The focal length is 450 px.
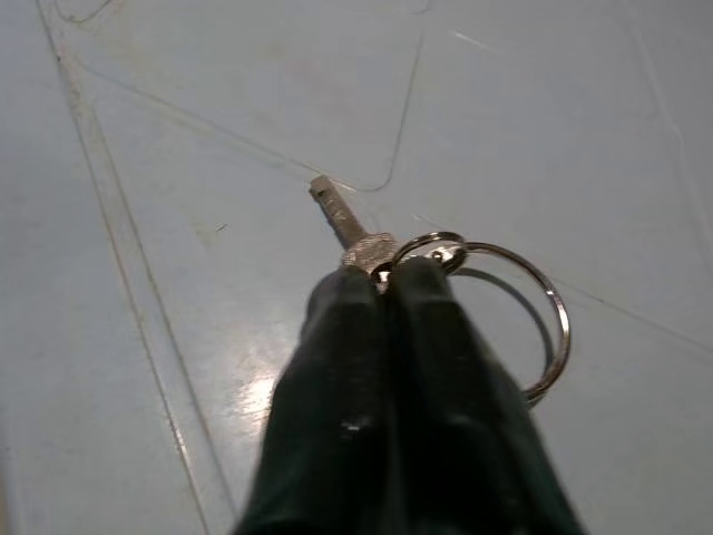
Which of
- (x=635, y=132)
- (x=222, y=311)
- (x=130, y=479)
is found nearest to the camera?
(x=130, y=479)

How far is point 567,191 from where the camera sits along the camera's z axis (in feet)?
0.473

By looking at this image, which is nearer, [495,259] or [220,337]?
[220,337]

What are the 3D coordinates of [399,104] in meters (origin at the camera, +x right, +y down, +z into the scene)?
(0.015, -0.053, 0.152)

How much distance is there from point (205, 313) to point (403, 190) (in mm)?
65

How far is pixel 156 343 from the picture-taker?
96mm

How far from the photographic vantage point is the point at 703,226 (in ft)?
0.496

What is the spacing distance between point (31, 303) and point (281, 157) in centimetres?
6.9

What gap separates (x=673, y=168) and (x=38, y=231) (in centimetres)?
20.7

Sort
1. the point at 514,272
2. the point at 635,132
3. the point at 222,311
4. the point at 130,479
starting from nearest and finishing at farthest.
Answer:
the point at 130,479
the point at 222,311
the point at 514,272
the point at 635,132

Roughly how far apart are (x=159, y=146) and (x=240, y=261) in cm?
4.0

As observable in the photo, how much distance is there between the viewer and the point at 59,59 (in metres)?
0.130

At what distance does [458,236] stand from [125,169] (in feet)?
0.297

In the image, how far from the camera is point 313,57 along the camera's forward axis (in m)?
0.158

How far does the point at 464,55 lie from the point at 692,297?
12.1 centimetres

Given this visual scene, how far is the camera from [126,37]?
0.468ft

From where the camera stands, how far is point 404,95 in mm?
156

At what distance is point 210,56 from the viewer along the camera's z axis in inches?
5.73

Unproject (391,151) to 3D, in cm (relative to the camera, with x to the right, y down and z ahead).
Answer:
(1.1, -3.4, 13.8)

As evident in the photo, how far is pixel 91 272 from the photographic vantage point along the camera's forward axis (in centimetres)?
10.1

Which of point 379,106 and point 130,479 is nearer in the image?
point 130,479

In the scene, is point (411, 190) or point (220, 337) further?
point (411, 190)

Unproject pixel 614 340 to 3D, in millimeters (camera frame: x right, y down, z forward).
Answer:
(69, 22, 119)
